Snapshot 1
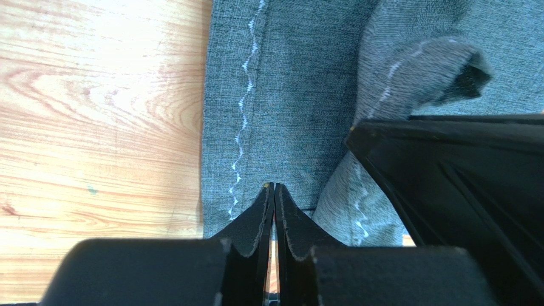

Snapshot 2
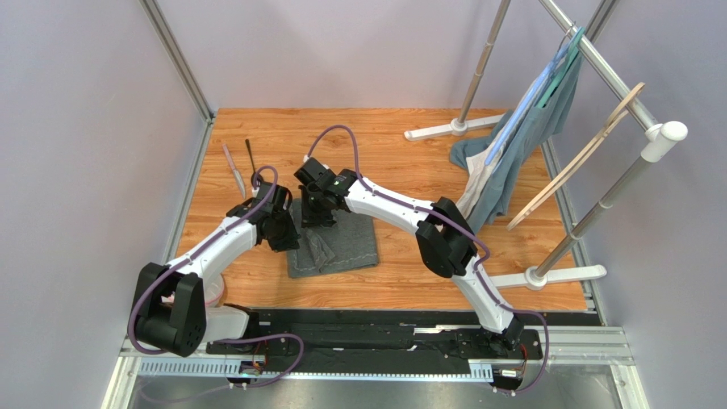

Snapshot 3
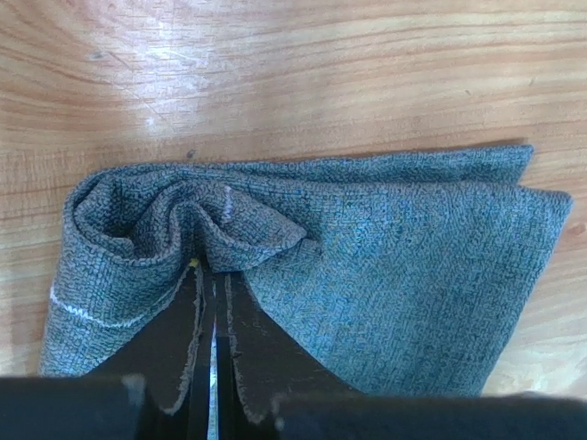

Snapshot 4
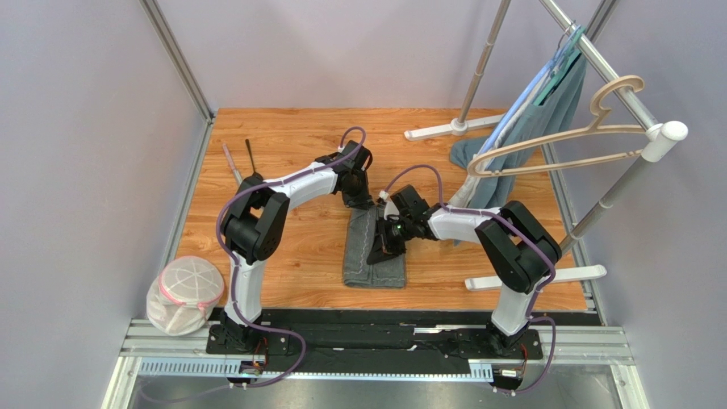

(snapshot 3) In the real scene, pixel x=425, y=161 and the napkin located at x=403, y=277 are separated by 3.6 cm, point to point.
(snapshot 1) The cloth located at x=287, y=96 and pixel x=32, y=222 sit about 17.2 cm from each other.
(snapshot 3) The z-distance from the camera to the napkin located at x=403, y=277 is 18.5 cm.
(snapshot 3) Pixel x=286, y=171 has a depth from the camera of 16.0 cm.
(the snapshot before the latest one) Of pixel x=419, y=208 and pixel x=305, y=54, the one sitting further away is pixel x=419, y=208.
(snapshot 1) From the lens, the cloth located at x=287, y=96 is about 16.5 cm away.
